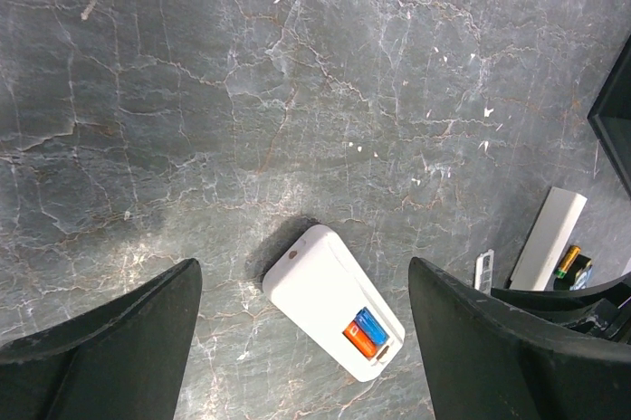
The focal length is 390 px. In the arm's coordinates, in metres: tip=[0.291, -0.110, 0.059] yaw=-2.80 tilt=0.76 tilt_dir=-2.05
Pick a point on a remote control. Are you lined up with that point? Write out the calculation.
Remote control: pixel (321, 290)
Going straight down, the gripper lands at: (242, 224)
Error right in the image ≈ 0.034 m
Error up in the image ≈ -0.040 m
Image right, in the arm's axes = (cos(yaw), sin(yaw)) = (cos(-2.80), sin(-2.80)) = (-0.942, -0.335)
Image up, in the arm's axes = (-sin(yaw), cos(yaw)) = (0.335, -0.942)
Move = error right × image right + error up × image up = 0.034 × (-0.942, -0.335) + (-0.040) × (0.335, -0.942) = (-0.045, 0.026) m
New position = tip + move = (0.291, -0.110) + (-0.045, 0.026) = (0.246, -0.084) m
Length of the move = √((-0.045)² + 0.026²) = 0.052 m
Lined up (within 0.02 m)? 0.052 ≥ 0.02, so no
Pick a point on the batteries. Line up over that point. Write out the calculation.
Batteries: pixel (366, 330)
Going straight down, the gripper lands at: (242, 224)
Error right in the image ≈ 0.070 m
Error up in the image ≈ -0.083 m
Image right, in the arm's axes = (cos(yaw), sin(yaw)) = (cos(-2.80), sin(-2.80)) = (-0.942, -0.335)
Image up, in the arm's axes = (-sin(yaw), cos(yaw)) = (0.335, -0.942)
Move = error right × image right + error up × image up = 0.070 × (-0.942, -0.335) + (-0.083) × (0.335, -0.942) = (-0.094, 0.055) m
New position = tip + move = (0.291, -0.110) + (-0.094, 0.055) = (0.197, -0.055) m
Length of the move = √((-0.094)² + 0.055²) = 0.109 m
Lined up already (within 0.02 m)? 0.109 ≥ 0.02, so no
